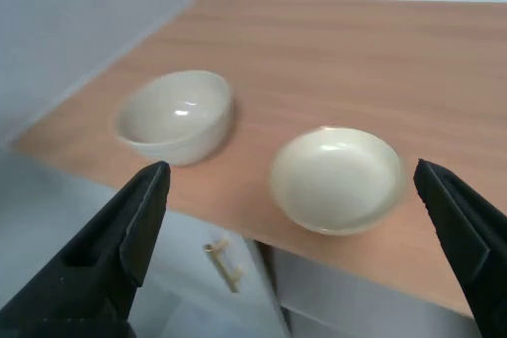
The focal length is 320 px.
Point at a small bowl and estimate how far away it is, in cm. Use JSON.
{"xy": [338, 174], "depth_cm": 38.1}
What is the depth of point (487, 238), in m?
0.091
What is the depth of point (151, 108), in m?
0.450
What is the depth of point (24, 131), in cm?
57.8
